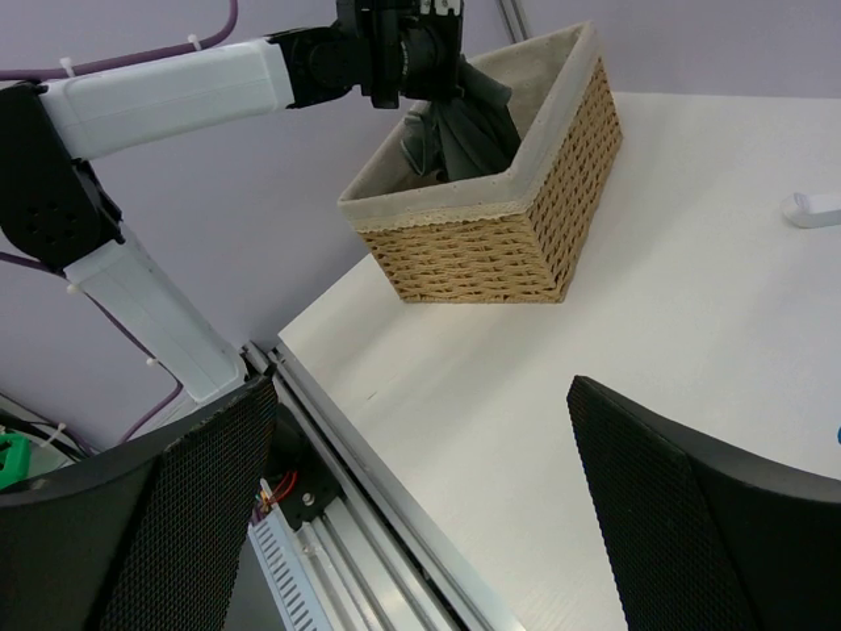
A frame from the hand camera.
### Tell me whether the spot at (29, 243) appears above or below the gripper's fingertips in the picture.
above

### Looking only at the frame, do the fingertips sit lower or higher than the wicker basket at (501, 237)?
lower

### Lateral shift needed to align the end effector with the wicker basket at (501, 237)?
8.7 cm right

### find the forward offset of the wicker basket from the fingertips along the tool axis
around 35.9 cm

